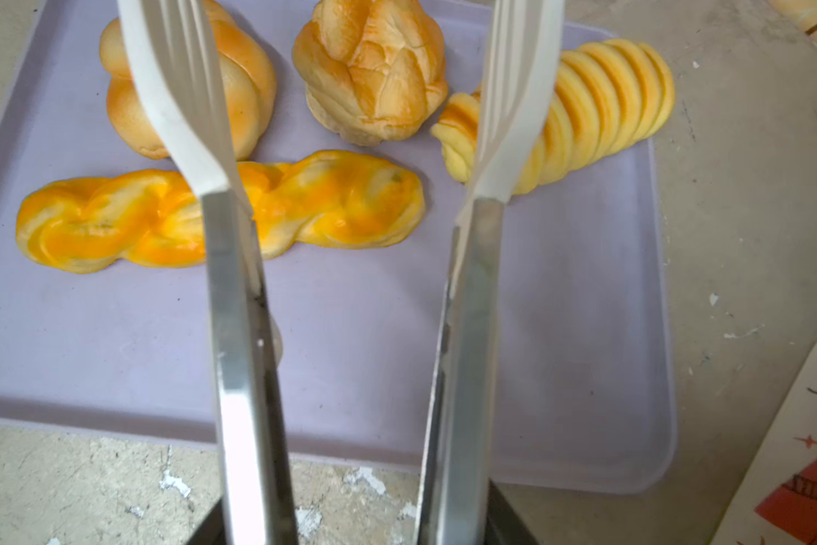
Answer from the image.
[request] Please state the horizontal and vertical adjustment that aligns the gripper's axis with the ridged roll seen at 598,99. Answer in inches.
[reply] 5.2 to the right; 2.9 up
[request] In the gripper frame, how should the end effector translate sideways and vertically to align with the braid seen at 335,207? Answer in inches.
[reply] 0.5 to the left; 1.2 up
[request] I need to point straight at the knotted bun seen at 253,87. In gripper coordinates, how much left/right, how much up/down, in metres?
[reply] 0.057 to the left; 0.080 up
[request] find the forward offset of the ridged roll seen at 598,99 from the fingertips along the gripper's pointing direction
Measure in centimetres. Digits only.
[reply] 16.1
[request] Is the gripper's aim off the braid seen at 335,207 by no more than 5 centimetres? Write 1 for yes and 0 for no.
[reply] 1
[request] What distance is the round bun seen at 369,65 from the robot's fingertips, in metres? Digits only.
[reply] 0.183
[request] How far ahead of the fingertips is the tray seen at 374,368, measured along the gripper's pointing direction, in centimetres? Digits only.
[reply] 9.4
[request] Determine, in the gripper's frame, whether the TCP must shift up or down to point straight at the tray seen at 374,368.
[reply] down
